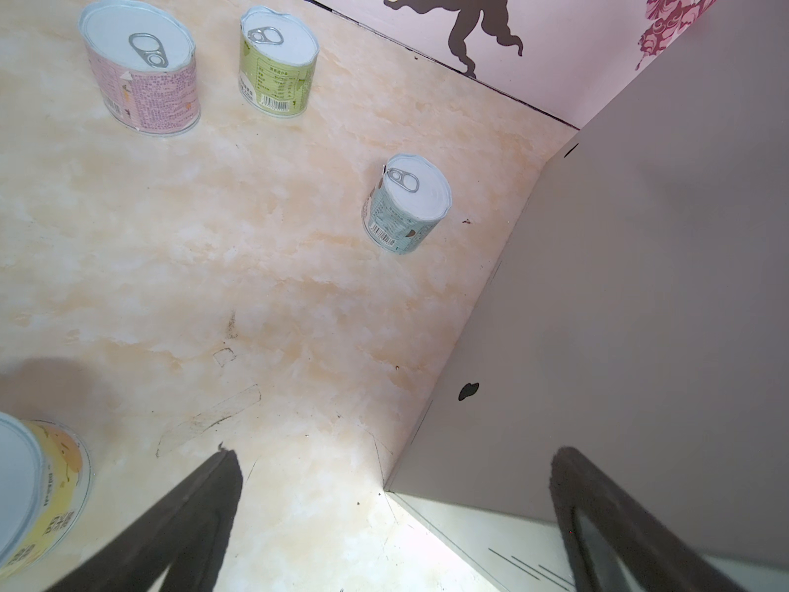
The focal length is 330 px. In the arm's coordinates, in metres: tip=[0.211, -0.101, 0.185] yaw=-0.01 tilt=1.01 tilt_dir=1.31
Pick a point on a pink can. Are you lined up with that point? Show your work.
Pink can: at (142, 48)
Going straight down, the gripper lands at: (298, 474)
Offset right in the image ≈ -0.164 m
Offset up in the image ≈ 0.272 m
Image right, in the arm's axes = (cos(yaw), sin(yaw)) = (cos(-0.01), sin(-0.01)) = (1.000, -0.010)
Image up, in the arm's axes = (-sin(yaw), cos(yaw)) = (0.010, 1.000)
Move = offset right × image right + offset up × image up = -0.164 × (1.000, -0.010) + 0.272 × (0.010, 1.000) = (-0.161, 0.274) m
New position = tip + move = (0.211, -0.101) + (-0.161, 0.274) = (0.050, 0.173) m
Length of the move = √((-0.161)² + 0.274²) = 0.318 m
Lined up (within 0.02 m)? 0.318 ≥ 0.02, so no
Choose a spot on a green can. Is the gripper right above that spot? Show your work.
Green can: at (276, 40)
Going straight down, the gripper lands at: (298, 474)
Offset right in the image ≈ -0.074 m
Offset up in the image ≈ 0.347 m
Image right, in the arm's axes = (cos(yaw), sin(yaw)) = (cos(-0.01), sin(-0.01)) = (1.000, -0.010)
Image up, in the arm's axes = (-sin(yaw), cos(yaw)) = (0.010, 1.000)
Move = offset right × image right + offset up × image up = -0.074 × (1.000, -0.010) + 0.347 × (0.010, 1.000) = (-0.071, 0.348) m
New position = tip + move = (0.211, -0.101) + (-0.071, 0.348) = (0.140, 0.247) m
Length of the move = √((-0.071)² + 0.348²) = 0.355 m
Lined up (within 0.02 m)? 0.355 ≥ 0.02, so no
